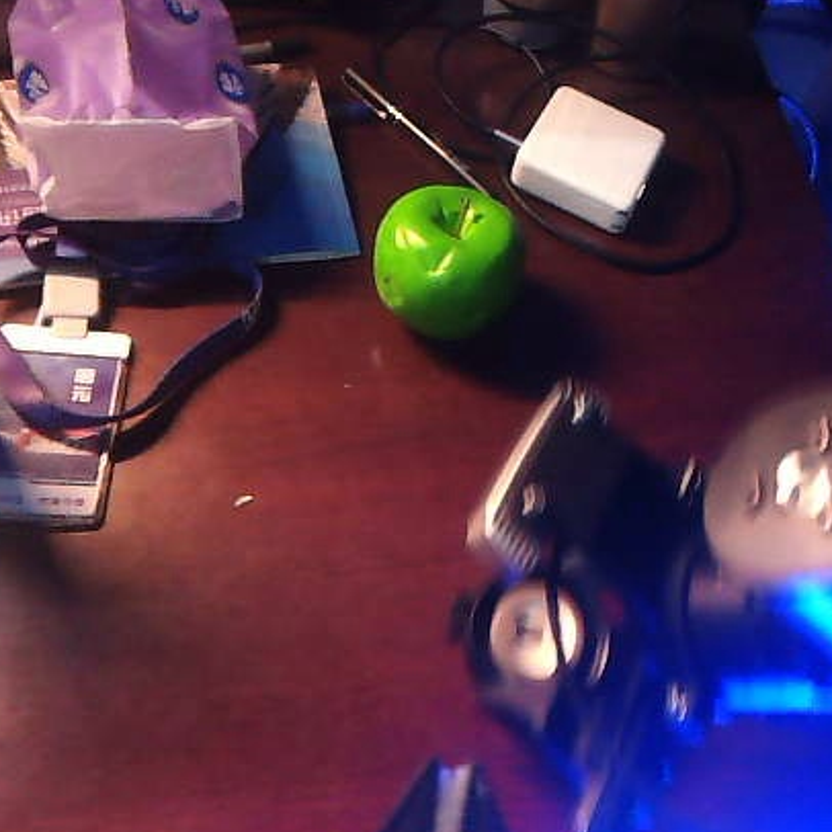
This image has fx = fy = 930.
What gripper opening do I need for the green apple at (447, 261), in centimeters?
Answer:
Something like 7.6 cm.
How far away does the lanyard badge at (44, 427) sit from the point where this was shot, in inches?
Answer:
It's about 17.3 in away.
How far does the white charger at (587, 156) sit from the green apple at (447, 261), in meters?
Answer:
~0.159 m
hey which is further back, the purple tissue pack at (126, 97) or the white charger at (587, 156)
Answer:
The white charger, it's more distant.
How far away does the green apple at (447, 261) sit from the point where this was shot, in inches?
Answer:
Estimated at 18.2 in.
